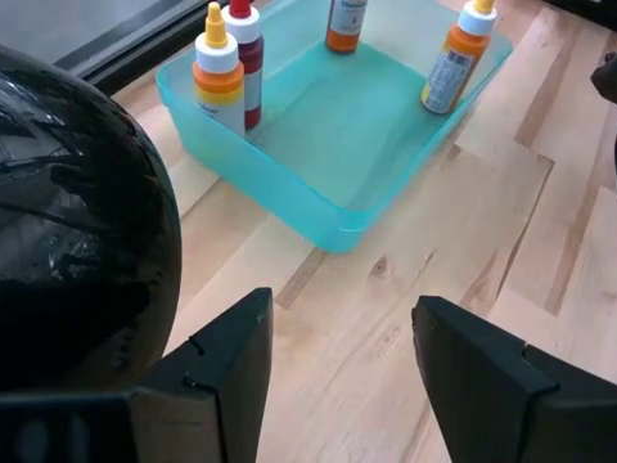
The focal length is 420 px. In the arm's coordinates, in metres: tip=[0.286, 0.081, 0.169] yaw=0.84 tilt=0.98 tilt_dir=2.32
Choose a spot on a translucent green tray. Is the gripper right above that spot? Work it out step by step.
Translucent green tray: at (347, 135)
Spot straight below the gripper: (287, 432)
Gap right in the picture ≈ 0.044 m
Gap up in the picture ≈ 0.241 m
Picture right, in the arm's axes = (cos(yaw), sin(yaw)) = (cos(0.84), sin(0.84)) = (0.667, 0.745)
Picture up, in the arm's axes = (-sin(yaw), cos(yaw)) = (-0.745, 0.667)
Move = gap right · picture right + gap up · picture up = 0.044 · (0.667, 0.745) + 0.241 · (-0.745, 0.667) = (-0.150, 0.194) m
New position = tip + move = (0.286, 0.081) + (-0.150, 0.194) = (0.136, 0.275) m
Distance to move = √((-0.150)² + 0.194²) = 0.245 m
Lined up (within 0.02 m)? 0.245 ≥ 0.02, so no
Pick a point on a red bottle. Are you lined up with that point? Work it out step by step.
Red bottle: at (247, 37)
Spot straight below the gripper: (287, 432)
Gap right in the picture ≈ -0.046 m
Gap up in the picture ≈ 0.231 m
Picture right, in the arm's axes = (cos(yaw), sin(yaw)) = (cos(0.84), sin(0.84)) = (0.667, 0.745)
Picture up, in the arm's axes = (-sin(yaw), cos(yaw)) = (-0.745, 0.667)
Move = gap right · picture right + gap up · picture up = -0.046 · (0.667, 0.745) + 0.231 · (-0.745, 0.667) = (-0.203, 0.120) m
New position = tip + move = (0.286, 0.081) + (-0.203, 0.120) = (0.083, 0.201) m
Distance to move = √((-0.203)² + 0.120²) = 0.236 m
Lined up (within 0.02 m)? 0.236 ≥ 0.02, so no
